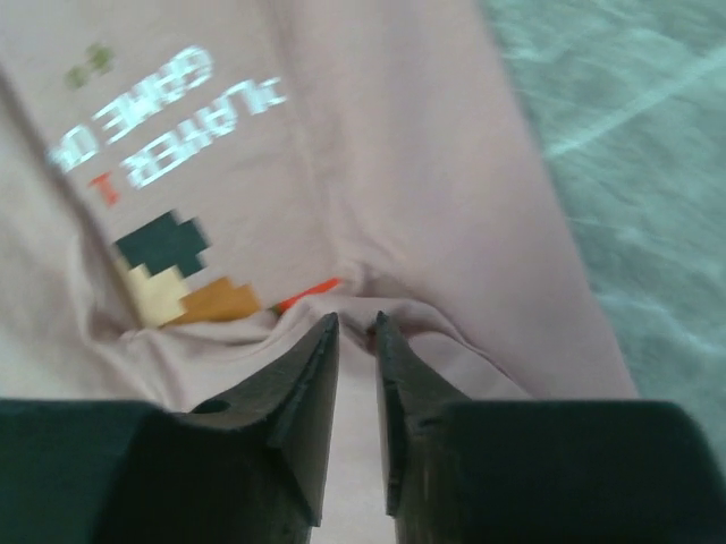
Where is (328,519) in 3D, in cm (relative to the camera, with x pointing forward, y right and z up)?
(21.5, -2.1, -12.2)

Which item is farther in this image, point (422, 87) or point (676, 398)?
point (676, 398)

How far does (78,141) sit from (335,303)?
0.126 metres

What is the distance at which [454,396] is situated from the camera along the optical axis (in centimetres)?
8.1

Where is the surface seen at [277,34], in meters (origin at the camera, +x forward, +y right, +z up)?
(0.161, -0.034, 0.085)

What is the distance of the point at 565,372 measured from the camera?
0.183 metres

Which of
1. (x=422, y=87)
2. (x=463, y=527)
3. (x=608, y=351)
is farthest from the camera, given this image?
(x=608, y=351)

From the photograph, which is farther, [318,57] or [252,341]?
[252,341]

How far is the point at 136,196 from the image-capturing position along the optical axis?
187 millimetres

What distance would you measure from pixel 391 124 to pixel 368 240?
4.4 centimetres

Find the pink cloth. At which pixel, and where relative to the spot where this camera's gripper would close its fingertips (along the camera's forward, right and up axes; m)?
(397, 136), offset (0.010, 0.014, 0.066)

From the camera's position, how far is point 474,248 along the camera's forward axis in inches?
6.72

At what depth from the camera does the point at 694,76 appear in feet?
0.501

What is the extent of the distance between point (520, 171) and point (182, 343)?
0.156m

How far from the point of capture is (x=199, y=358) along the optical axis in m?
0.190

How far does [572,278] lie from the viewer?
0.568ft

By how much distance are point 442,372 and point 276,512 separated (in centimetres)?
12.2

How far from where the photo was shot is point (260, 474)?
0.173 feet
